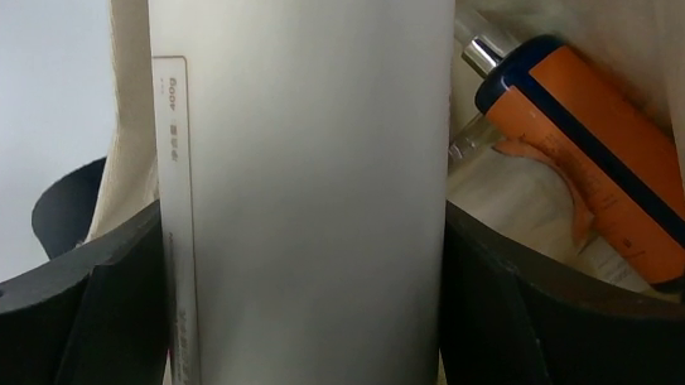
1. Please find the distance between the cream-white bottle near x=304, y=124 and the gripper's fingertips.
0.07 metres
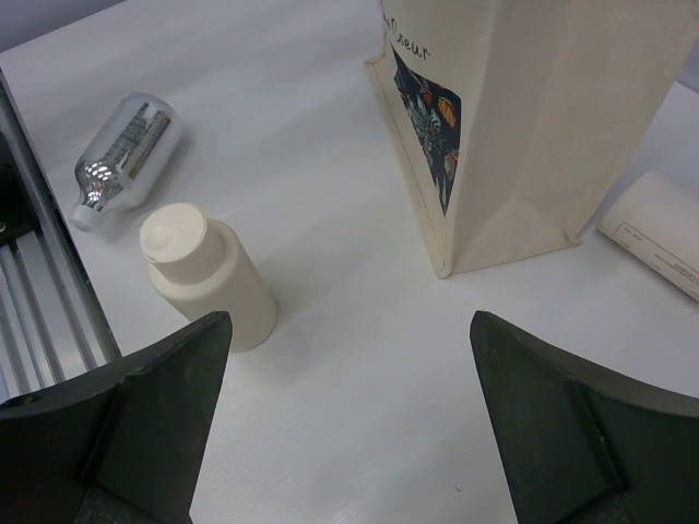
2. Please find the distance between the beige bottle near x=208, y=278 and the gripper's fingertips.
0.18 metres
